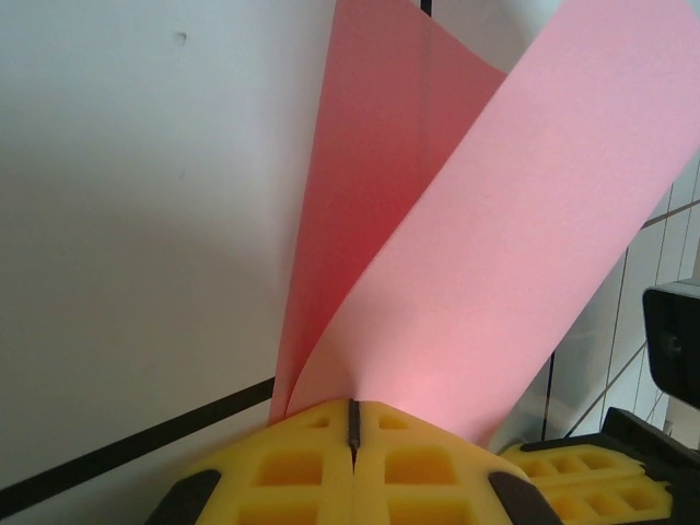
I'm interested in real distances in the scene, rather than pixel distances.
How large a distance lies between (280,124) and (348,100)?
0.016 meters

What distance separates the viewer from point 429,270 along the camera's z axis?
0.099 metres

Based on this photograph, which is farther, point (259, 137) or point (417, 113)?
point (417, 113)

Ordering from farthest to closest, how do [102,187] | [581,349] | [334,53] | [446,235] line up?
[581,349]
[446,235]
[334,53]
[102,187]

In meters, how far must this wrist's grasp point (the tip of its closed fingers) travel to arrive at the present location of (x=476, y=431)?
0.064

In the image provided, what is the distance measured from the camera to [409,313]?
99 millimetres

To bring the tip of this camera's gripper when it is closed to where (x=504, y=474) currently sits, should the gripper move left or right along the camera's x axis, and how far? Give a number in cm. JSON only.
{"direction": "right", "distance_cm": 2.2}

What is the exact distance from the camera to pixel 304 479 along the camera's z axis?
73 mm

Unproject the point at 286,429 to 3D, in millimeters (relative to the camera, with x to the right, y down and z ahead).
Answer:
(-11, 29, 77)

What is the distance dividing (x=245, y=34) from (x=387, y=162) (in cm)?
3.8

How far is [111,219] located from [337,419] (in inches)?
2.05

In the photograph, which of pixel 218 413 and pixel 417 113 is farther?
pixel 417 113

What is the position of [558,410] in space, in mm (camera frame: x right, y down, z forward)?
(101, 70, 206)

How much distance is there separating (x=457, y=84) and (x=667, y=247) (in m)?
0.322

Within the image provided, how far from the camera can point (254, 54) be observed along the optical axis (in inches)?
2.60

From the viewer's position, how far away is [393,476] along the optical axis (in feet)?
0.236

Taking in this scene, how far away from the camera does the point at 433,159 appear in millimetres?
102

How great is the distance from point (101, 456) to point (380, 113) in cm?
7.6

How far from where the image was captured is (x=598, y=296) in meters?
0.222

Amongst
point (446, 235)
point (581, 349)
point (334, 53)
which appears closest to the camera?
point (334, 53)

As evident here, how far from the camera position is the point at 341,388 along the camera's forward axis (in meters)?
0.091

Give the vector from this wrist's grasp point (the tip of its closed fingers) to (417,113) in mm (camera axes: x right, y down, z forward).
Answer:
(14, -68, 1)

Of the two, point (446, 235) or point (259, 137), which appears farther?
point (446, 235)

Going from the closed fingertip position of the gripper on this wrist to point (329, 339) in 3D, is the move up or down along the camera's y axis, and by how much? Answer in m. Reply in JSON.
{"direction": "up", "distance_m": 0.019}

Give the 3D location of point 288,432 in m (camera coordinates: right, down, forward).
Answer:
(-0.011, 0.029, 0.076)

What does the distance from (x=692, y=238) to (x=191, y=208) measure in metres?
0.504

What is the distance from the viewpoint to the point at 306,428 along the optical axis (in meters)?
0.078
